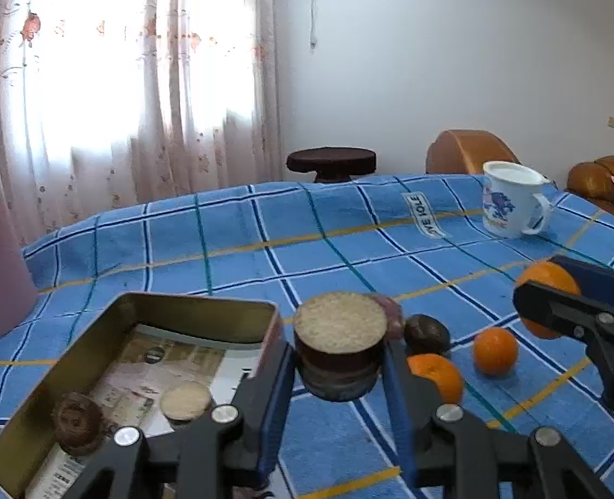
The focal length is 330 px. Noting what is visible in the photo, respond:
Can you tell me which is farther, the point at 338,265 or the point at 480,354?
the point at 338,265

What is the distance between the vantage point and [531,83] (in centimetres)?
190.2

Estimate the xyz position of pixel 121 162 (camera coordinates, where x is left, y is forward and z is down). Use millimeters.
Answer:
(742, 1144, -350)

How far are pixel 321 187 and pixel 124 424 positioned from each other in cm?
38.3

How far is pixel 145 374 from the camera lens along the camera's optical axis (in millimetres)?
224

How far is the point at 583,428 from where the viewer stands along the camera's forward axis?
137 mm

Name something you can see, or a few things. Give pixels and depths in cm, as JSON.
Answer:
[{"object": "dark passion fruit", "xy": [426, 333], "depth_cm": 22.5}, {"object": "open metal tin", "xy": [206, 308], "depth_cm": 24.4}]

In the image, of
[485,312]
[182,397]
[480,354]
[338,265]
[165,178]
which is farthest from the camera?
[165,178]

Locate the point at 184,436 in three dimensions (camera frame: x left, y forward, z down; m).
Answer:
(0.030, 0.066, 0.044)

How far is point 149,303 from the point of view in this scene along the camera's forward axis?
255 millimetres

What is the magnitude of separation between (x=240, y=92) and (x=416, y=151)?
4.496 ft

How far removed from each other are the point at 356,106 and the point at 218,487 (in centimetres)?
260.8

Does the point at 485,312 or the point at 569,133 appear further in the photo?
the point at 569,133

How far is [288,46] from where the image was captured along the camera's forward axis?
226.0 cm

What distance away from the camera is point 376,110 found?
2341 mm

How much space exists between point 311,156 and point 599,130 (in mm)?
2433

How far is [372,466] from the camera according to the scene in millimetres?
153

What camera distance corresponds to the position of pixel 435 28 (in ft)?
6.41
